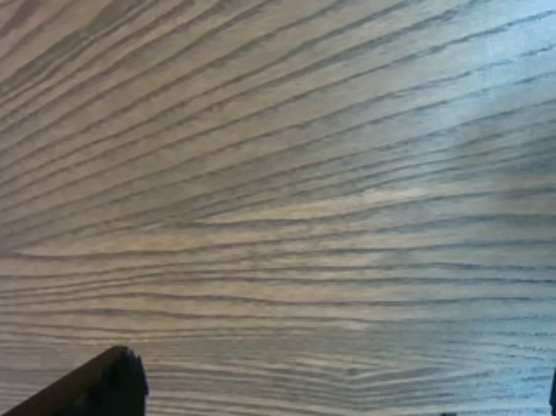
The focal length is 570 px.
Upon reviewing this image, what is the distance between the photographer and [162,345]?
296 mm

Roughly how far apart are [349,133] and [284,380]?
4.66 inches

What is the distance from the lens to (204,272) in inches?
10.51

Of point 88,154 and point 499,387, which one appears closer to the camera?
point 499,387

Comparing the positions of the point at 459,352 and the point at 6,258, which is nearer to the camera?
the point at 459,352

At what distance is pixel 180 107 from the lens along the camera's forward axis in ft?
0.81

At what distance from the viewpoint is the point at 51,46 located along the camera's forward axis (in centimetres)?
27.9

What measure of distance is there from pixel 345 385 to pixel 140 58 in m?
0.17

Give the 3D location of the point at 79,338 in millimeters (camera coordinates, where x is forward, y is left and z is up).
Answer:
(331, 108, -71)

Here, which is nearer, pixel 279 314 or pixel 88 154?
pixel 279 314

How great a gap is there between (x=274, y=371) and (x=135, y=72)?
14.7cm

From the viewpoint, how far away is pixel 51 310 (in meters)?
0.34

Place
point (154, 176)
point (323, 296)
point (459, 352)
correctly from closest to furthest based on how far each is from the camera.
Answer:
point (459, 352) < point (323, 296) < point (154, 176)

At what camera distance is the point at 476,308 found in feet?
0.66

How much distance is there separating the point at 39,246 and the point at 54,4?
13.1 cm

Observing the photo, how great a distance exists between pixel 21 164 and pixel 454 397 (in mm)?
245

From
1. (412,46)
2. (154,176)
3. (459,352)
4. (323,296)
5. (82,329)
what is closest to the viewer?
(412,46)

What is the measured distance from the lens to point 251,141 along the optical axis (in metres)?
0.23

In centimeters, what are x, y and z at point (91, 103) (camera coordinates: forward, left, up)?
(27.6, 8.7, 5.0)

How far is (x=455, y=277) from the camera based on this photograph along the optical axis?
0.20 meters

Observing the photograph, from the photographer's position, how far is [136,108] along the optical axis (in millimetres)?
262

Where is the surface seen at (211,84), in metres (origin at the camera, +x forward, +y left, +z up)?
(0.236, 0.027, 0.051)

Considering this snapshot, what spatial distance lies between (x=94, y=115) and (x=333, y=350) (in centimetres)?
15.5
